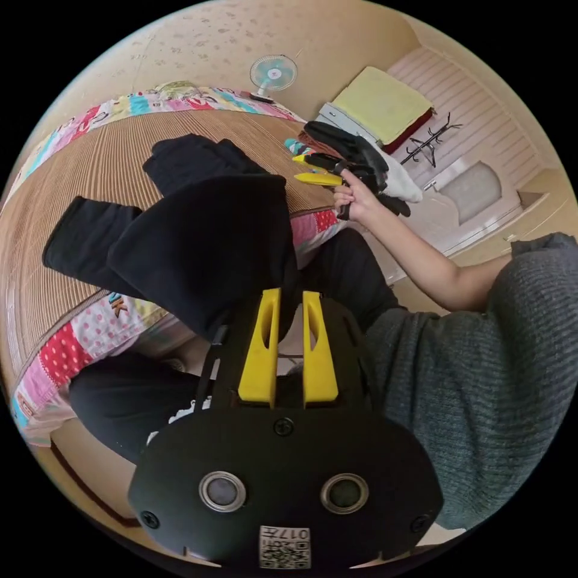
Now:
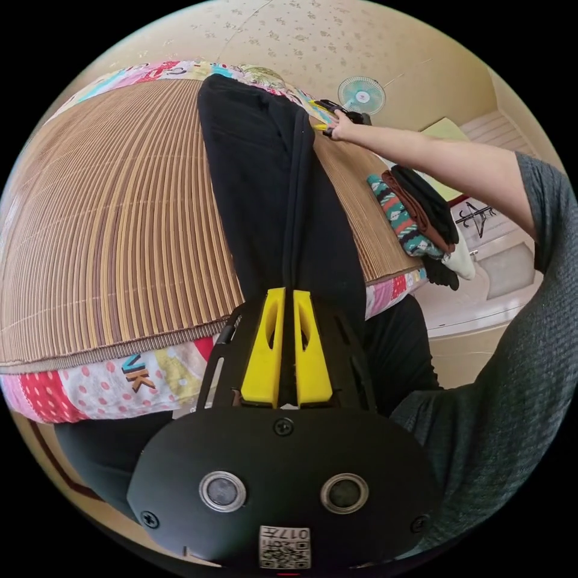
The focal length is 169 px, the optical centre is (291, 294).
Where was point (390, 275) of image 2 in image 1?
[308, 210]
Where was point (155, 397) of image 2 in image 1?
[129, 318]
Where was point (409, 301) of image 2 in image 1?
[349, 231]
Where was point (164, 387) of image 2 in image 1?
[134, 307]
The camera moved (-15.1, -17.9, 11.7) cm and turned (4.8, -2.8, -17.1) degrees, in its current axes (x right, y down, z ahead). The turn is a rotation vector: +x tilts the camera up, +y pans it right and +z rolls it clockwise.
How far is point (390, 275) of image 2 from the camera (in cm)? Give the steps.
Match in image 1: (308, 210)
Lens distortion: too large to triangulate
Depth ~ 52.7 cm
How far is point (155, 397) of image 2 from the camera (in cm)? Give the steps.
Match in image 1: (129, 318)
Lens distortion: too large to triangulate
Depth ~ 17.0 cm
